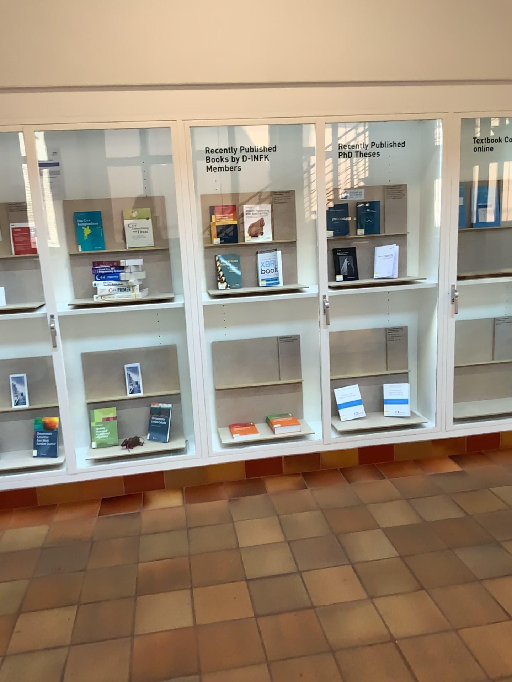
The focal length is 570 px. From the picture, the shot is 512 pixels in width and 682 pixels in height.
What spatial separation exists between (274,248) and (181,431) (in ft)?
4.40

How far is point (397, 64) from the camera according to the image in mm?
3211

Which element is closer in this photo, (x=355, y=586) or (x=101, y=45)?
(x=355, y=586)

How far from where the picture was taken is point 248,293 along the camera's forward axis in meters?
3.52

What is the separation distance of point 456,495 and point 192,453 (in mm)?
1584

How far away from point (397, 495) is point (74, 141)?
2819 millimetres

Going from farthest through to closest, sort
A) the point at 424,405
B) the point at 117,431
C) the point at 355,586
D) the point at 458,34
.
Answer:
the point at 424,405 > the point at 117,431 > the point at 458,34 > the point at 355,586

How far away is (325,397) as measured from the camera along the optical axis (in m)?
3.83

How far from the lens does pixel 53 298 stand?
137 inches

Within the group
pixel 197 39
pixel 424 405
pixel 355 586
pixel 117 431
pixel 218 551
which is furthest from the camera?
pixel 424 405

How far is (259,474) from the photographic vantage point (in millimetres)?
3584

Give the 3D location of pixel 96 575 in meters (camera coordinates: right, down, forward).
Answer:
(-0.75, 1.14, 2.67)

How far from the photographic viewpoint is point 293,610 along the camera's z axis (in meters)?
2.36

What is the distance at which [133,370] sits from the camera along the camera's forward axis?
3.70 metres

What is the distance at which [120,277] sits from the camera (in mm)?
3533

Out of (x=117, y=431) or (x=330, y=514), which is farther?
(x=117, y=431)

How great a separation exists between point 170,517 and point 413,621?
1424mm

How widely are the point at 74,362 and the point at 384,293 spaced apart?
203 cm

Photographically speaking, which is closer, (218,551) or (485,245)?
(218,551)

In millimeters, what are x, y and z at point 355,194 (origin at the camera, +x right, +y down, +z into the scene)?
(656, -915, 3729)

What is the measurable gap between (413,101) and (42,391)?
2.86 m

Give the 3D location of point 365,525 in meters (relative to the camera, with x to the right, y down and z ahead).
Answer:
(0.58, 1.00, 2.97)

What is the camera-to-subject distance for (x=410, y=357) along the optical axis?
3.98m
